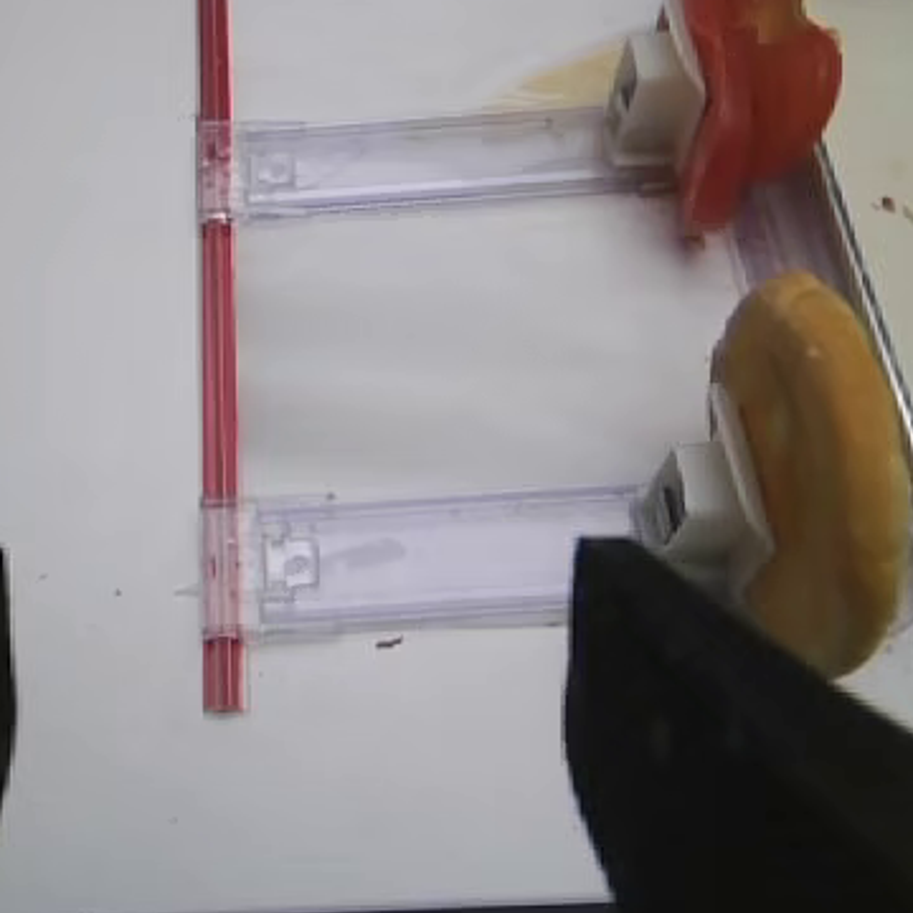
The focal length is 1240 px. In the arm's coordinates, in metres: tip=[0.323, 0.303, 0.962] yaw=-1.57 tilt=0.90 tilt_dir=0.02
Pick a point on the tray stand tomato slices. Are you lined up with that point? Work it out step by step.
Tray stand tomato slices: at (749, 62)
Going straight down, the gripper lands at: (303, 891)
Error right in the image ≈ 0.134 m
Error up in the image ≈ 0.217 m
Image right, in the arm's axes = (cos(yaw), sin(yaw)) = (cos(-1.57), sin(-1.57)) = (0.001, -1.000)
Image up, in the arm's axes = (-sin(yaw), cos(yaw)) = (1.000, 0.001)
Move = error right × image right + error up × image up = 0.134 × (0.001, -1.000) + 0.217 × (1.000, 0.001) = (0.217, -0.134) m
Target = tip + move = (0.323, 0.303) + (0.217, -0.134) = (0.540, 0.169) m
Length of the move = √(0.217² + (-0.134)²) = 0.255 m
Lined up (within 0.02 m)? 0.255 ≥ 0.02, so no
